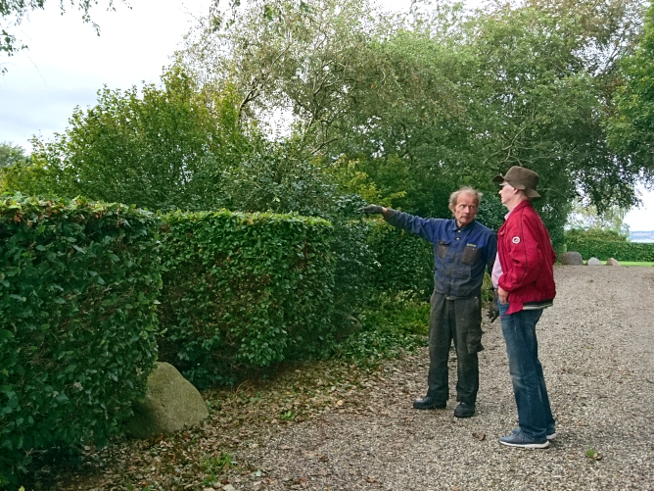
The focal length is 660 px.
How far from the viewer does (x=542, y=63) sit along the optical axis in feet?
73.5

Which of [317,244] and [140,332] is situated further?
[317,244]

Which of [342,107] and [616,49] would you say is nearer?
[342,107]

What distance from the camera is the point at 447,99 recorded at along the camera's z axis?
18.0 m

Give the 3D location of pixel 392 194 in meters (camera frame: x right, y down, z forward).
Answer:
(1.55, -1.22, 15.69)

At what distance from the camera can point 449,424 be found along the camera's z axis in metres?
5.51

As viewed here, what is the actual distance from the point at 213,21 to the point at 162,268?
7.81m

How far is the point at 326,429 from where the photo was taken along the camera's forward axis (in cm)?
546

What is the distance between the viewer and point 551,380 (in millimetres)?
7119

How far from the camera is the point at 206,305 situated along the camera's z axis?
6.44 m

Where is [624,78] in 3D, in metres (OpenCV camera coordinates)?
(10.60, -5.96, 23.68)

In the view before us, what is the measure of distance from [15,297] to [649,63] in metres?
19.2

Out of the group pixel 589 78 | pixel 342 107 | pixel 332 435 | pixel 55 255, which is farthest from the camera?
pixel 589 78

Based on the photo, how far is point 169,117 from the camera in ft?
35.4

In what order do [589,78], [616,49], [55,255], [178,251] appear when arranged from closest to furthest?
[55,255] → [178,251] → [589,78] → [616,49]

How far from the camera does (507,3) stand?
27736mm

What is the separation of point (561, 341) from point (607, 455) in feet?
16.1

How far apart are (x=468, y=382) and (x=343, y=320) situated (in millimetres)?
2995

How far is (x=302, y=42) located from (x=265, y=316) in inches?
490

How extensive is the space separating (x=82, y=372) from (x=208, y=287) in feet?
8.16

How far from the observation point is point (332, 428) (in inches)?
216

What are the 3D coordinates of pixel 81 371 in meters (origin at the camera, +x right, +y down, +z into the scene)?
(-1.51, 0.78, 4.00)

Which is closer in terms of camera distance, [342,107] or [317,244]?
[317,244]
